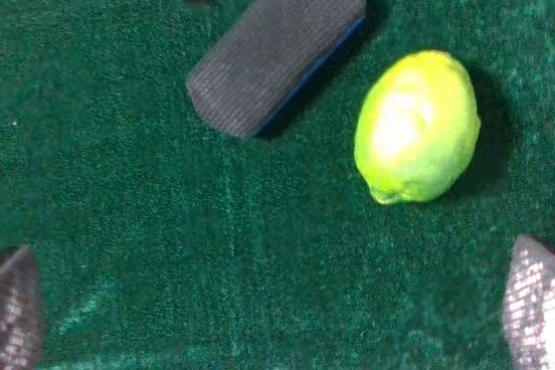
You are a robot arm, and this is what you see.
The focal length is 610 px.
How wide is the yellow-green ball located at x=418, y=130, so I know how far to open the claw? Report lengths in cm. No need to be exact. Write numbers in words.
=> six centimetres
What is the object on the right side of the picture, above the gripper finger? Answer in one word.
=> Lime
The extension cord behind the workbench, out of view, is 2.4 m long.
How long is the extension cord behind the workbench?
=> The extension cord is 2.4 m long.
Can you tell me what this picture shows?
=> A yellow-green citrus fruit and a dark grey eraser-like block with a blue edge lie on a green cloth, with gripper fingertips at the lower left and right.
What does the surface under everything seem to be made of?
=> It seems to be made of a soft green fabric, like velvet.
